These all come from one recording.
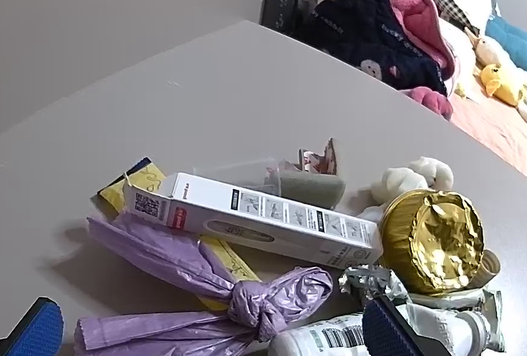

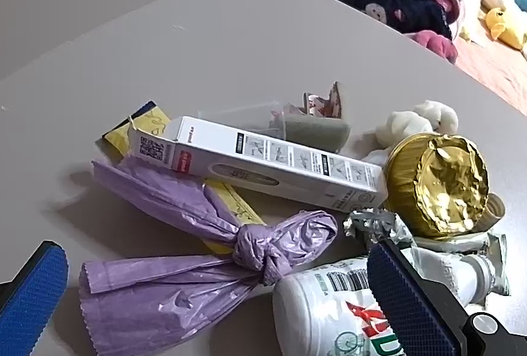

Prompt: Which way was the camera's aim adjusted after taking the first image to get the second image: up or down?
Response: Down

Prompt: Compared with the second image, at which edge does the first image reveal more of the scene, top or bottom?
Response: Top

